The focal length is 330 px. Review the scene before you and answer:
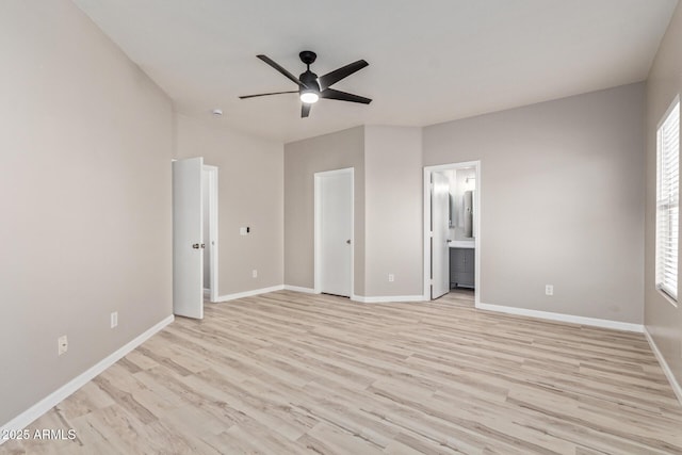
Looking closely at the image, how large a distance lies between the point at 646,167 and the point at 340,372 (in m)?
3.80

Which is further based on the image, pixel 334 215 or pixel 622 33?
pixel 334 215

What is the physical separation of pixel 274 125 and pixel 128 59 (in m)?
2.22

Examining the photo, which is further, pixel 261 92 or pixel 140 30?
pixel 261 92

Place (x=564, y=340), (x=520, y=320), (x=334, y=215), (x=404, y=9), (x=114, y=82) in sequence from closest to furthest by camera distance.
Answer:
(x=404, y=9), (x=114, y=82), (x=564, y=340), (x=520, y=320), (x=334, y=215)

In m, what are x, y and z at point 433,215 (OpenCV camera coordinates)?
(1.42, -0.18, 5.14)

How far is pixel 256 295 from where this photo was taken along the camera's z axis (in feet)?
18.4

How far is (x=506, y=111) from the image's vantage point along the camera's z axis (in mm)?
4414

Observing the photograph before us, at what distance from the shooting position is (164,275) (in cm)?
381

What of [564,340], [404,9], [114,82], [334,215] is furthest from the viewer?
[334,215]

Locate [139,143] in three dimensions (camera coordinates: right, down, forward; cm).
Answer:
(-199, -83, 329)

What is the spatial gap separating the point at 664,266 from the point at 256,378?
3592 mm

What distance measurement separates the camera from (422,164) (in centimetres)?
515

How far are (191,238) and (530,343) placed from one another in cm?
397

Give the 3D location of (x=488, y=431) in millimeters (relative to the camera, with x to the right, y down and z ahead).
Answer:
(838, 1155, 1893)

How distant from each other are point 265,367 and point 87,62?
9.00ft

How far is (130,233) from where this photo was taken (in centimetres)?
312

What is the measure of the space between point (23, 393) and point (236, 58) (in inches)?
113

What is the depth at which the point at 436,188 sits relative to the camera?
5.24 m

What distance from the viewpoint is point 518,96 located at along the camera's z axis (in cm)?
396

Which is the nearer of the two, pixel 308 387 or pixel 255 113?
pixel 308 387

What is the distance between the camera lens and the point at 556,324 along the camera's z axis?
3945 millimetres

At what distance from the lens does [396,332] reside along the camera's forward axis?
3.63m
